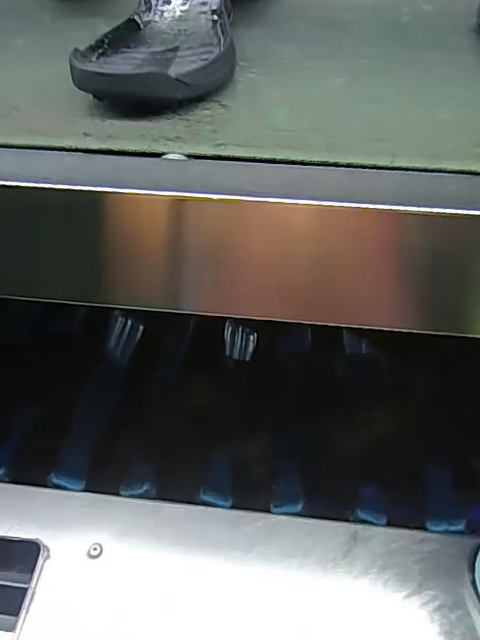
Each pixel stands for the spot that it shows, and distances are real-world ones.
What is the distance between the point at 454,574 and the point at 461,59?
0.512 meters

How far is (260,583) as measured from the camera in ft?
1.811

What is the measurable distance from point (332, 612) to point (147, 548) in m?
0.206

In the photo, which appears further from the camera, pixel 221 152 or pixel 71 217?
pixel 71 217

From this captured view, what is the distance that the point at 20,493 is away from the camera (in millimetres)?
599

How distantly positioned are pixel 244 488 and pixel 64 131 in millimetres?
515

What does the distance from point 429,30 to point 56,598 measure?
2.301 ft

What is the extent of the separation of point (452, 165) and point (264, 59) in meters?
0.226

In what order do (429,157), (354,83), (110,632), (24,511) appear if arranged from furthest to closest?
(24,511)
(110,632)
(354,83)
(429,157)

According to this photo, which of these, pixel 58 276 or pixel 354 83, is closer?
pixel 354 83

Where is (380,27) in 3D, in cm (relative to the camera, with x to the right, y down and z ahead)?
(14.9, -31.3, 54.2)

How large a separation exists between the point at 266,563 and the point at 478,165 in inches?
17.69

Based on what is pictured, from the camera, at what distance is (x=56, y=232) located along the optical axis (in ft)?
1.722

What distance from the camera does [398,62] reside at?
0.457 m

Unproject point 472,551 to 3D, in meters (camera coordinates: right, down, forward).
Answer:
(0.247, 0.246, 0.559)

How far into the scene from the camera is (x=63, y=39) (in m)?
0.511

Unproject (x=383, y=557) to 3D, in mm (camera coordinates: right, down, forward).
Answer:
(154, 256, 563)

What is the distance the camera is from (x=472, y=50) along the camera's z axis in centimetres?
48.6

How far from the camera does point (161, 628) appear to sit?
0.531m

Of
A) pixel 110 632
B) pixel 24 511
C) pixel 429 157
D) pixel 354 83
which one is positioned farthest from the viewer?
pixel 24 511

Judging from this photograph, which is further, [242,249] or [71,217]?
[242,249]

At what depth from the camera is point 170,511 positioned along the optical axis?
0.597 meters

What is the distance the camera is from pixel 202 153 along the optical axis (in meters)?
0.334
